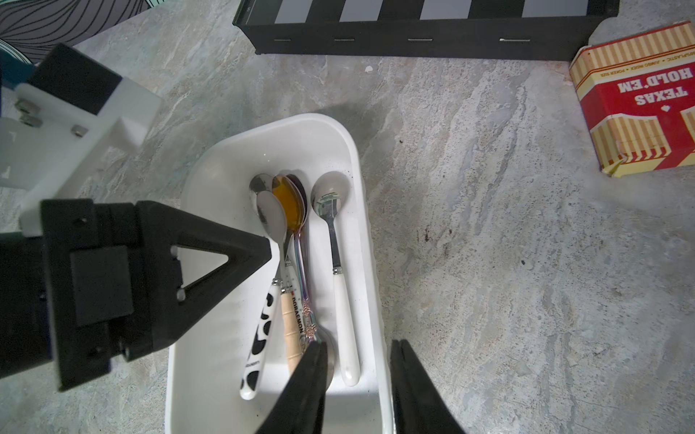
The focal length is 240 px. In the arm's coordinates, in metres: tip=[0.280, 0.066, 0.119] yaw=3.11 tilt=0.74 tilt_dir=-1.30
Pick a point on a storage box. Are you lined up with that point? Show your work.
Storage box: at (633, 80)
Spot straight below the gripper: (376, 327)
Offset right in the picture ≈ 0.180 m
Offset up in the picture ≈ 0.156 m
Picture right, in the arm's axes = (cos(yaw), sin(yaw)) = (cos(3.11), sin(3.11)) = (-1.000, 0.032)
Picture up, in the arm's axes = (-sin(yaw), cos(yaw)) = (-0.032, -1.000)
Move = offset right × picture right + offset up × picture up = 0.180 × (-1.000, 0.032) + 0.156 × (-0.032, -1.000) = (-0.185, -0.150) m
Goal = tip + move = (0.280, 0.066) + (-0.185, -0.150) = (0.095, -0.084) m
Distance to move = √((-0.185)² + (-0.150)²) = 0.238 m
Lined up (within 0.02 m)? 0.238 ≥ 0.02, so no
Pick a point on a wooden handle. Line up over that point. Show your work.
Wooden handle: at (288, 309)
Spot straight below the gripper: (376, 327)
Offset right in the picture ≈ -0.089 m
Offset up in the picture ≈ 0.001 m
Picture right, in the arm's axes = (cos(yaw), sin(yaw)) = (cos(3.11), sin(3.11)) = (-1.000, 0.032)
Picture up, in the arm's axes = (-sin(yaw), cos(yaw)) = (-0.032, -1.000)
Move = offset right × picture right + offset up × picture up = -0.089 × (-1.000, 0.032) + 0.001 × (-0.032, -1.000) = (0.089, -0.004) m
Goal = tip + move = (0.280, 0.066) + (0.089, -0.004) = (0.369, 0.062) m
Distance to move = √(0.089² + (-0.004)²) = 0.089 m
Lined up before the move (within 0.02 m)? 0.089 ≥ 0.02, so no
